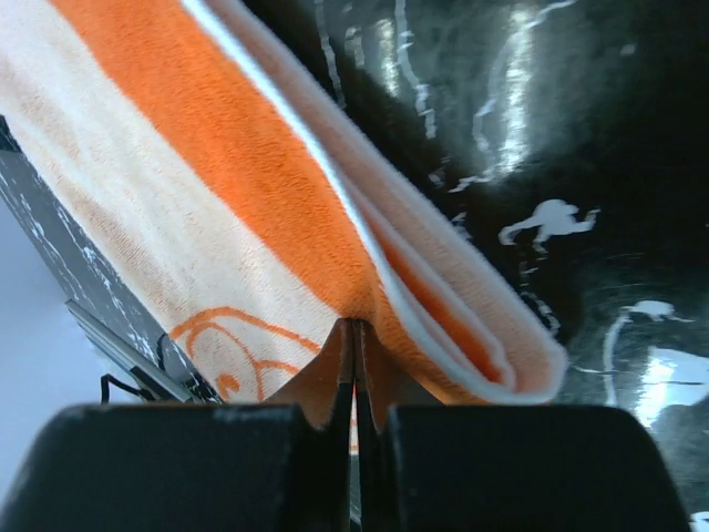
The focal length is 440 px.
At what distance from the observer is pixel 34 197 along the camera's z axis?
0.425 m

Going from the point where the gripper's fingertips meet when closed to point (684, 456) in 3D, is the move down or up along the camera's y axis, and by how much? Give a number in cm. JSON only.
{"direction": "down", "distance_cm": 3.0}

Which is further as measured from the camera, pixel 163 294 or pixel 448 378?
pixel 163 294

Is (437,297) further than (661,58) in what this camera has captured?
Yes

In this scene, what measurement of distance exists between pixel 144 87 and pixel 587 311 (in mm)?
153

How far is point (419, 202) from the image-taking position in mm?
120

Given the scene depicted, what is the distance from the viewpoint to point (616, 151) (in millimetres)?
86

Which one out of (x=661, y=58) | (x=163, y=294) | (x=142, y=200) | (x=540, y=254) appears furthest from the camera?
(x=163, y=294)

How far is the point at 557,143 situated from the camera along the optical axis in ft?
0.302

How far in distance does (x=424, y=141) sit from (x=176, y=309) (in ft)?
0.520

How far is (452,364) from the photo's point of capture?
0.118m

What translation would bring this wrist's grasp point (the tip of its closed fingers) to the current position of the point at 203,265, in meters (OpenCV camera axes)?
(-0.064, -0.022, 0.033)

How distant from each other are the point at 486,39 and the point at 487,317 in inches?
2.73

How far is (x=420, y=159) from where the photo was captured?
11.6 centimetres

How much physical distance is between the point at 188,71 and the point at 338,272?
2.98 inches

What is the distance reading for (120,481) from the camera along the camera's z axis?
0.100 ft

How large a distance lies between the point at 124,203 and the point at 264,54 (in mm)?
112

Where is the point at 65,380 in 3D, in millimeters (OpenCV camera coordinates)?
(-489, 183, 715)

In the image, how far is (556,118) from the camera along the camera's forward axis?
3.52 inches

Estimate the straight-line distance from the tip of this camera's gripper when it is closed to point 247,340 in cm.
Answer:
6.6

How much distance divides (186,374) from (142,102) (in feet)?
1.059

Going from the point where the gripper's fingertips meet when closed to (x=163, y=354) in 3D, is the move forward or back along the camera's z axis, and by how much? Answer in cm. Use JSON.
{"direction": "forward", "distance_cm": 28.3}

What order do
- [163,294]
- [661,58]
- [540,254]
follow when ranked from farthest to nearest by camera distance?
[163,294], [540,254], [661,58]

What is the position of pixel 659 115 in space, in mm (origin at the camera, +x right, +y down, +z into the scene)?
(55, -28, 78)

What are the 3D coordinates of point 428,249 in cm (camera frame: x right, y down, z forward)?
(1.9, -0.6, 12.2)

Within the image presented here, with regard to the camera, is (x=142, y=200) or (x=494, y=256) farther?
(x=142, y=200)

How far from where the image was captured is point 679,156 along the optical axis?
0.261 ft
